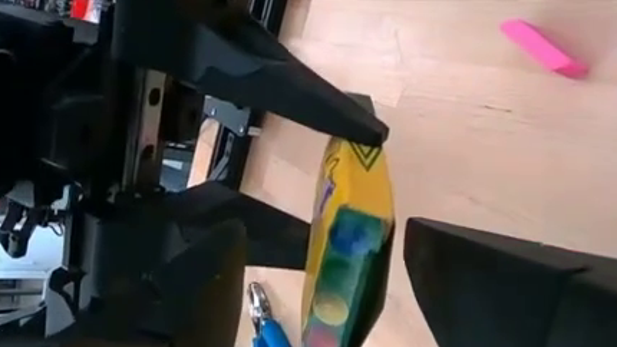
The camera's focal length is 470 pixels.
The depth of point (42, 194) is 154 mm.
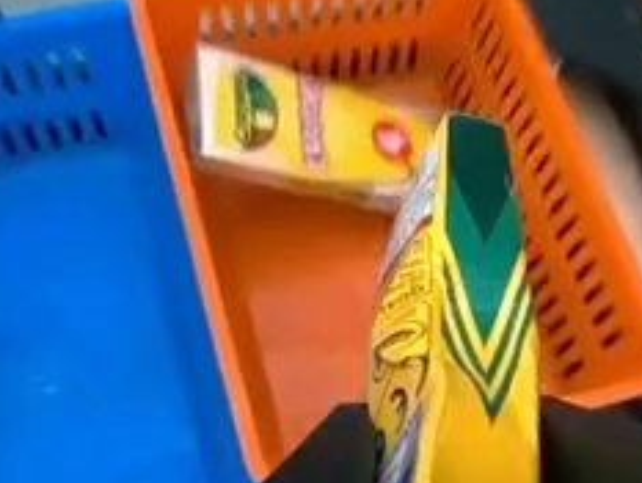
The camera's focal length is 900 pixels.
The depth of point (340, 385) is 266 mm.
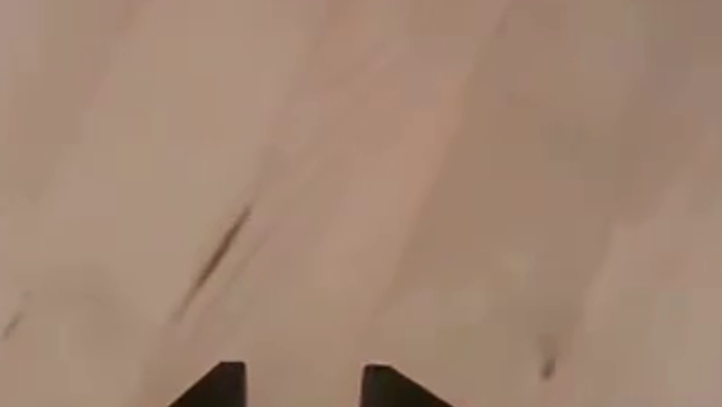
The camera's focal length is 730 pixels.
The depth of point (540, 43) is 222 mm.
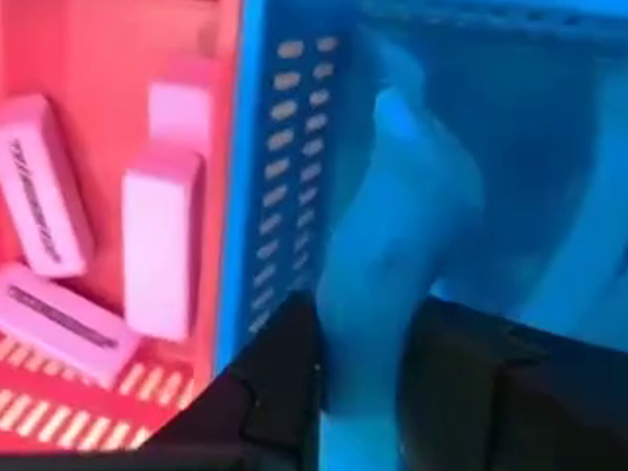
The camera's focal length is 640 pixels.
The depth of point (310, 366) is 78 mm.
